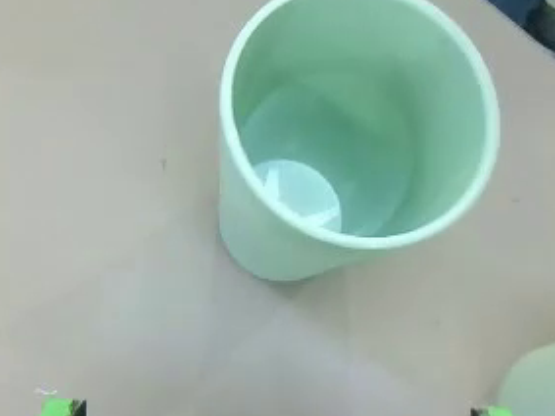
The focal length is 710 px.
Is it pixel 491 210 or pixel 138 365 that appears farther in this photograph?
pixel 491 210

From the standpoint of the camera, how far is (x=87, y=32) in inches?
14.73

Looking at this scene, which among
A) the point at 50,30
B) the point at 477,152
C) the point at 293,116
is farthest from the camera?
the point at 50,30

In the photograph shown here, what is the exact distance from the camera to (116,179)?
36.0 centimetres

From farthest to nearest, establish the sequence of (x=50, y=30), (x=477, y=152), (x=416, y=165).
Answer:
(x=50, y=30) > (x=416, y=165) > (x=477, y=152)

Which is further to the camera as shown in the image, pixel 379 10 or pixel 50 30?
pixel 50 30

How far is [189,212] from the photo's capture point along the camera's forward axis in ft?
1.188

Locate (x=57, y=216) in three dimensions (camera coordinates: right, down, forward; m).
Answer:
(-0.113, 0.005, 0.350)

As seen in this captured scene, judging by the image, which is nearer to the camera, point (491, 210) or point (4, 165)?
point (4, 165)

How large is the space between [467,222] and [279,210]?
0.702 ft

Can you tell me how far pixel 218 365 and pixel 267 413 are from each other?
3.5 cm

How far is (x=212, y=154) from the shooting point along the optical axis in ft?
1.218

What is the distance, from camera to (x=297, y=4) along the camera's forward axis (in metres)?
0.220

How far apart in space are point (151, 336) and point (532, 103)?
0.263 meters

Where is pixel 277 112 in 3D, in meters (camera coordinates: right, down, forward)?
(0.000, -0.043, 0.316)

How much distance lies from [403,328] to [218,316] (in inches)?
3.86

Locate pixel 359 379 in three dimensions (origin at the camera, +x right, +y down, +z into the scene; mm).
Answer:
(43, 89, 358)

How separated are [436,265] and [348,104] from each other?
0.400 ft

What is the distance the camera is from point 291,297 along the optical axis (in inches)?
14.21

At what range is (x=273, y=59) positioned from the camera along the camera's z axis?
25.2 centimetres

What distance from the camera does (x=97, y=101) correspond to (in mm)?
366

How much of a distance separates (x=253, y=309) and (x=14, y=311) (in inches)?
4.81

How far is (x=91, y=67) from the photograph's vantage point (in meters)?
0.370
